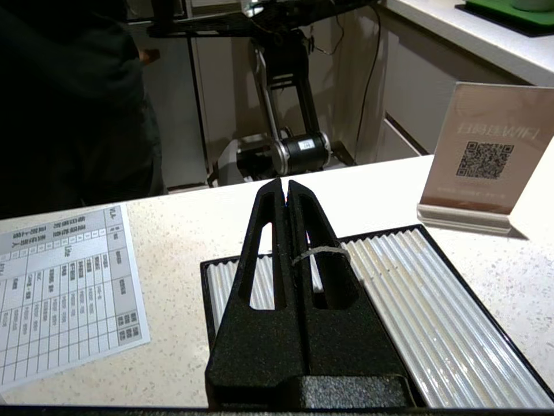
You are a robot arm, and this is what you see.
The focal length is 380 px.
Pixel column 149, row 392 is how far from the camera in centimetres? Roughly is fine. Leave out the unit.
30
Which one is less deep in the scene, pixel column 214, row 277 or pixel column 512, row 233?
pixel column 214, row 277
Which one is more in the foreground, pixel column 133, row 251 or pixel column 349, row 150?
pixel column 133, row 251
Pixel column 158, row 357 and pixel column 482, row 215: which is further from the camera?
pixel column 482, row 215
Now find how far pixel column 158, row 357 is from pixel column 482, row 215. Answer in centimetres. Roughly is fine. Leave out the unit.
38
